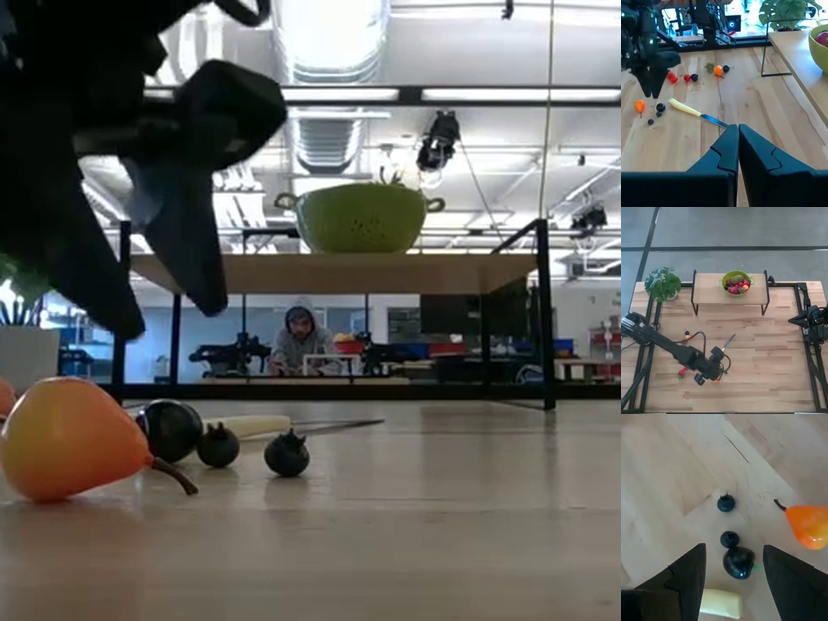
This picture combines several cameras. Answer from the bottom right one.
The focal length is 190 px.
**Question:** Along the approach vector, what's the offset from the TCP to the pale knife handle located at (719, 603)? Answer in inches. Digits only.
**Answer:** 0.8

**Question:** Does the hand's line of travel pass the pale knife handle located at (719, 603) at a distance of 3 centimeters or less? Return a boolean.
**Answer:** False

